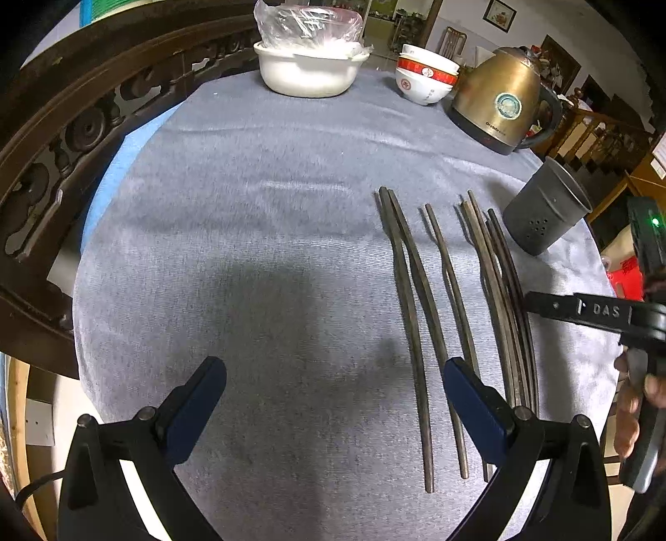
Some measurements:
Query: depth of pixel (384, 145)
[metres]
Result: 0.277 metres
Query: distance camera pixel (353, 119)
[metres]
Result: 0.298 metres
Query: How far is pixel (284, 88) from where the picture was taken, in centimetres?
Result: 29.9 centimetres
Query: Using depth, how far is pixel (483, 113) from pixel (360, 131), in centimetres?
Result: 25.4 centimetres
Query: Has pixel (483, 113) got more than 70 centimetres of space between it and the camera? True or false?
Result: False
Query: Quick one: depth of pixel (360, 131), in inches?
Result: 11.2 inches
